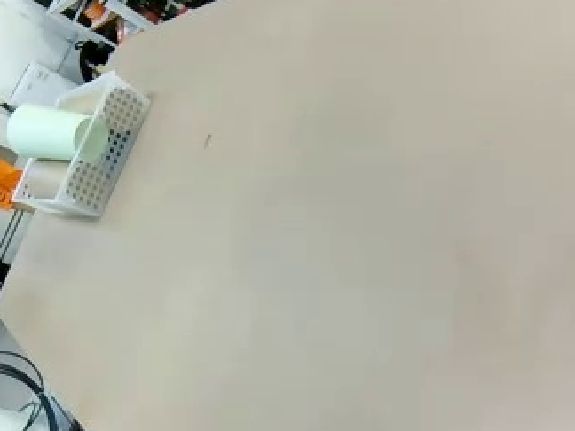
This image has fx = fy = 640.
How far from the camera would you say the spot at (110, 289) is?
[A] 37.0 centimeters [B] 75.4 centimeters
B

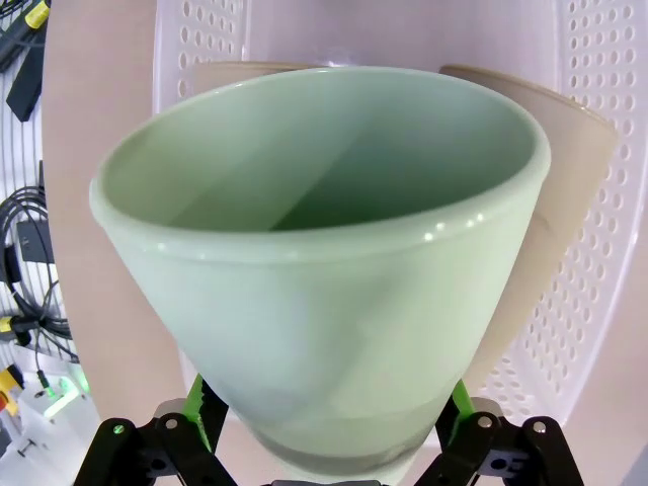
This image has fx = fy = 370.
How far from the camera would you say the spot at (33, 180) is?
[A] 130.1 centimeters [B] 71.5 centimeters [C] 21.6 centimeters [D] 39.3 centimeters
D

